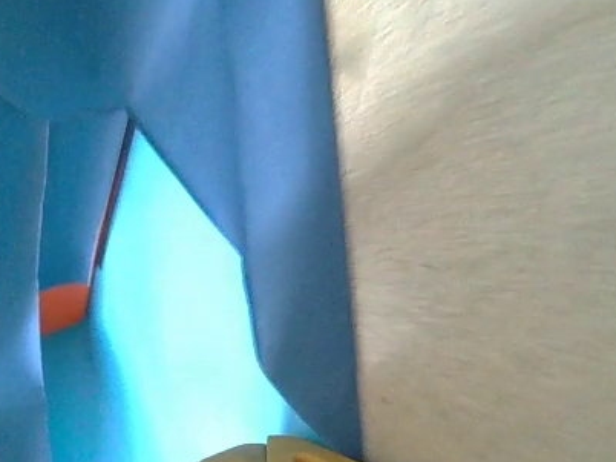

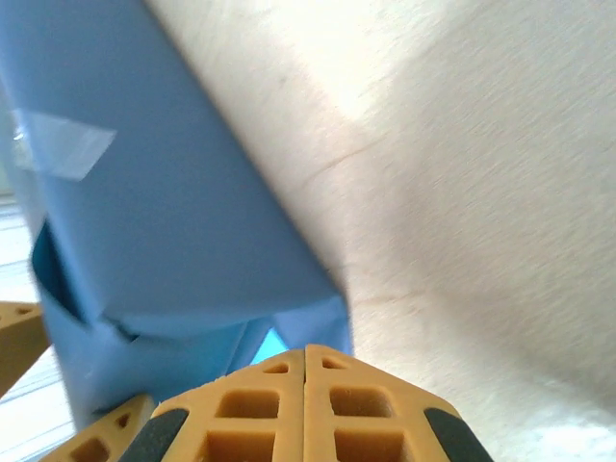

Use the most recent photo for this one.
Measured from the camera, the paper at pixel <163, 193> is 11.6 cm away.
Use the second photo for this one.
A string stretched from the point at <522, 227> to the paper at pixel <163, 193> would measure 9.7 cm.
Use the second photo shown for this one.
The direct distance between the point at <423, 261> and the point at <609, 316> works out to 4.0 cm.
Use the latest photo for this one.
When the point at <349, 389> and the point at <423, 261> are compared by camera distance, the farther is the point at <423, 261>.
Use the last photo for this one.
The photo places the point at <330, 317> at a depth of 12.8 cm.
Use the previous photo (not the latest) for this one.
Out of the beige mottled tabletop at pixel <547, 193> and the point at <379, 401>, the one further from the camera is the point at <379, 401>.
